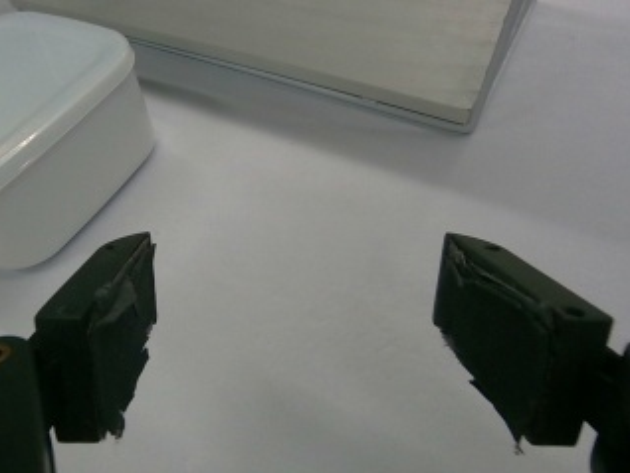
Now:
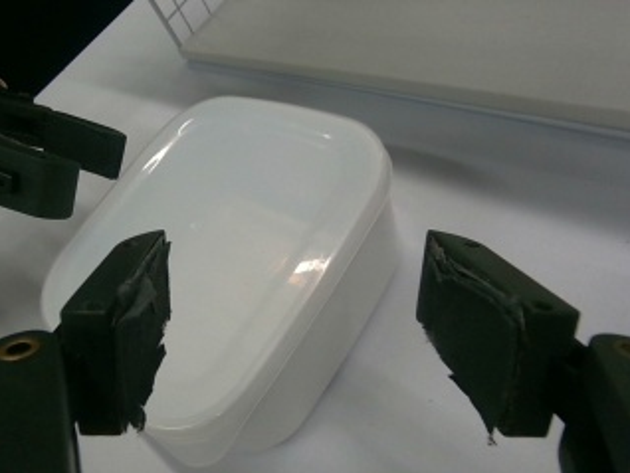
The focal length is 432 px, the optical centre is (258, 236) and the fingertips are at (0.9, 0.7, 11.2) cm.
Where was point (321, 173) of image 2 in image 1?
[83, 57]
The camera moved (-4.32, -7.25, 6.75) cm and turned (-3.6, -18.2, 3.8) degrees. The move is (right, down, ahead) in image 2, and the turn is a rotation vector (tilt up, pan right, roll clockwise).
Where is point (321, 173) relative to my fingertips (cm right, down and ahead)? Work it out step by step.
Same point in image 1: (83, 57)
Lens distortion: small
Corrected for the turn = (83, 57) rotated by (3.6, 18.2, -3.8) degrees = (215, 46)
Shift in y = 46 - 173 = -127 px
Pixels from centre = 46 - 236 = -190 px
Depth = (focal length · move down - pixels from centre · move ahead) / shift = (432 · (-7.25) - (-190) · 6.75) / (-127) = (-3132 - (-1282.5)) / (-127) = -1849.5 / (-127) = 14.6 cm
Right of the camera = (x - centre x) · depth / focal length = (321 - 258) · 14.6 / 432 = 2.1 cm
Down from the camera = (y - centre y) · depth / focal length = (173 - 236) · 14.6 / 432 = -2.1 cm
Offset = (right, down, depth) - fingertips = (2.1, -2.1, 14.6) - (0.9, 0.7, 11.2) = (1.2, -2.8, 3.4) cm
Would closing now pinch that exact spot? no
